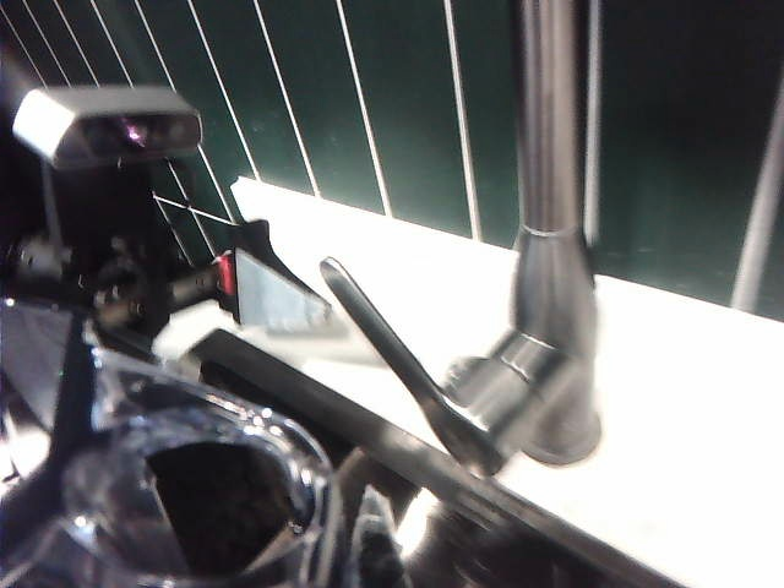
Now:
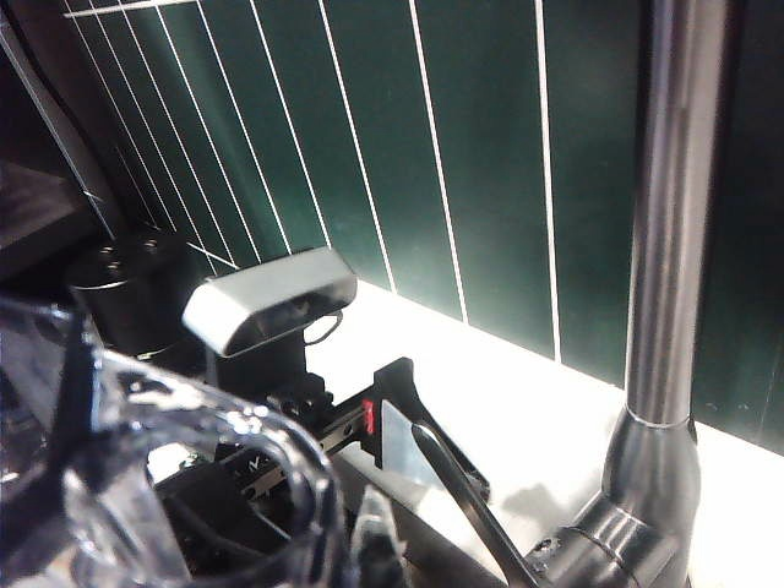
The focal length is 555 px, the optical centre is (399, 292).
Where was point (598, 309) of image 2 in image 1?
[510, 171]
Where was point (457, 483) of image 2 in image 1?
[367, 317]
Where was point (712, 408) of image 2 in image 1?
[615, 257]
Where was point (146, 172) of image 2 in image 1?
hidden
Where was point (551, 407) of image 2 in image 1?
[473, 288]
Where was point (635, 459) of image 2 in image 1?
[534, 277]
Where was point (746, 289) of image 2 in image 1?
[638, 121]
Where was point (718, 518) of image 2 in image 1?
[628, 370]
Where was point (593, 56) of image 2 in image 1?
out of view
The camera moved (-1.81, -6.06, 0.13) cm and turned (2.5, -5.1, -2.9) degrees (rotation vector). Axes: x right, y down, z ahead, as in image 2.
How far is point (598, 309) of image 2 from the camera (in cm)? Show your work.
Same point in image 1: (510, 171)
Lens distortion: small
Corrected for the turn = (510, 171) rotated by (-2.5, 5.1, 2.9) degrees = (567, 201)
Parallax in y = 201 − 309 = -108 px
Pixels from centre = 201 − 292 = -91 px
Depth = (focal length × move down − pixels from centre × move ahead) ÷ parallax = (555 × (-6.06) − (-91) × 0.13) ÷ (-108) = (-3363.3 − (-11.83)) ÷ (-108) = -3351.47 ÷ (-108) = 31.0 cm
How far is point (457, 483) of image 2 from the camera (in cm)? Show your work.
Same point in image 1: (367, 317)
Lens distortion: small
Corrected for the turn = (367, 317) rotated by (-2.5, 5.1, 2.9) degrees = (415, 341)
Parallax in y = 341 − 483 = -142 px
Pixels from centre = 341 − 292 = 49 px
Depth = (focal length × move down − pixels from centre × move ahead) ÷ parallax = (555 × (-6.06) − 49 × 0.13) ÷ (-142) = (-3363.3 − 6.37) ÷ (-142) = -3369.67 ÷ (-142) = 23.7 cm
